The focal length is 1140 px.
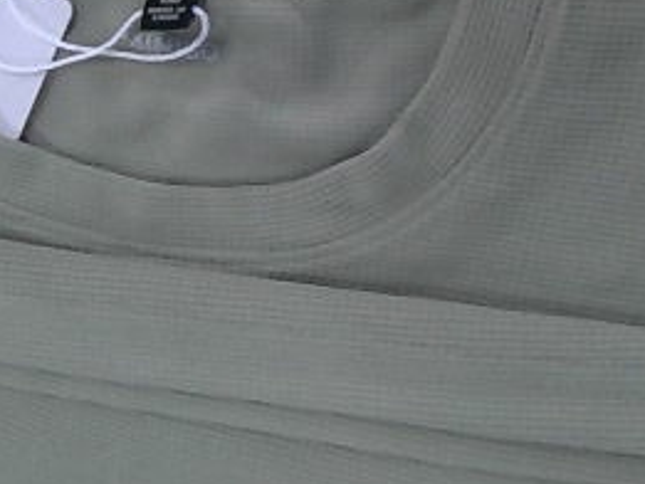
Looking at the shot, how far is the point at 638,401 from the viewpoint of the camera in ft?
0.932

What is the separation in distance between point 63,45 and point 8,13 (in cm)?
1.9

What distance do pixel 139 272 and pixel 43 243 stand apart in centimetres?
2.9

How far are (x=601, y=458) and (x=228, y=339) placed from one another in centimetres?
9.9

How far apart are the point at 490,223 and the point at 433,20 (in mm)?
51

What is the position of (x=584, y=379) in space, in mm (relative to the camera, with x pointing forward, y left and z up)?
(286, -64, -33)

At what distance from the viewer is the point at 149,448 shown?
0.322m

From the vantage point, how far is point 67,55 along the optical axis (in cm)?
29.6

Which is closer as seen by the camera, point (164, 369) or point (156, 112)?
point (156, 112)

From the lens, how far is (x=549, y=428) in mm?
292

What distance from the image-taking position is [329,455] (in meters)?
0.306

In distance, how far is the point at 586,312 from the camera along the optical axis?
28.1 centimetres

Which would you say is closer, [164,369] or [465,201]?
[465,201]

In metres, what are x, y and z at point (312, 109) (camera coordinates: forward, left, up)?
(0.284, 0.002, 0.033)

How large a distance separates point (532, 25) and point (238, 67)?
0.074 m

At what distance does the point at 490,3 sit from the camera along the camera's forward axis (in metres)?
0.266

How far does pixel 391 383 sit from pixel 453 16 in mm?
95

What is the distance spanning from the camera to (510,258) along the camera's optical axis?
0.925 ft

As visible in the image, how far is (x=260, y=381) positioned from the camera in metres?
0.307

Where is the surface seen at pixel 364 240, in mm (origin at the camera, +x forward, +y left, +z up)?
(289, -11, 0)
